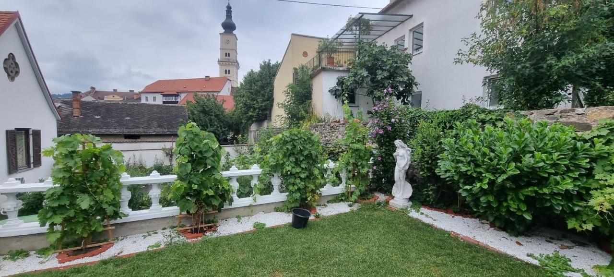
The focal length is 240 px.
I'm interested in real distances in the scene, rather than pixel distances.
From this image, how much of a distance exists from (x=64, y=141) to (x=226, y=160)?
4.50m

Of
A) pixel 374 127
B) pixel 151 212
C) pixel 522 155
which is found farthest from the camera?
pixel 374 127

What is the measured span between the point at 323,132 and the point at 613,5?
695 cm

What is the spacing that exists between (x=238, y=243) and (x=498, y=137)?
345 centimetres

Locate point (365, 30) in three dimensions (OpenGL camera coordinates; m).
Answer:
(2.44, 4.50, -9.95)

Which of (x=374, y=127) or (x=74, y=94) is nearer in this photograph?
(x=374, y=127)

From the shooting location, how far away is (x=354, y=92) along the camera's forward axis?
9.30 meters

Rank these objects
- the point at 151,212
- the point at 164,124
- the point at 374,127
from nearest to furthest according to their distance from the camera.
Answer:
the point at 151,212
the point at 374,127
the point at 164,124

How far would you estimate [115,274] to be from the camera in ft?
7.36

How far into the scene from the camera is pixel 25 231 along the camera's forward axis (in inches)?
103

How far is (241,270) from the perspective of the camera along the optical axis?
233cm

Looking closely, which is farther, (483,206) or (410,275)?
(483,206)

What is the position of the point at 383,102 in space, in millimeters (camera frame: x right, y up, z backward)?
(1551, 715, -4781)

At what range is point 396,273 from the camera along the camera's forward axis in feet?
7.48

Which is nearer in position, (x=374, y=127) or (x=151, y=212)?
(x=151, y=212)

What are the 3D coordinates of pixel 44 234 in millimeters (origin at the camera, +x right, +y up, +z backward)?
(-2975, -1092, -2688)

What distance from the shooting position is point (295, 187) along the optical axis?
372 cm

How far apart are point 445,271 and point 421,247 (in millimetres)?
458

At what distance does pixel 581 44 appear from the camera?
3.45 meters

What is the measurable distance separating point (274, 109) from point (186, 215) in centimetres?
1558

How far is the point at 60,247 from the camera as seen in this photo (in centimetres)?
258

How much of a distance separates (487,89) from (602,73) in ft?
7.13

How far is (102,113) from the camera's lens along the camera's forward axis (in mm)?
17422
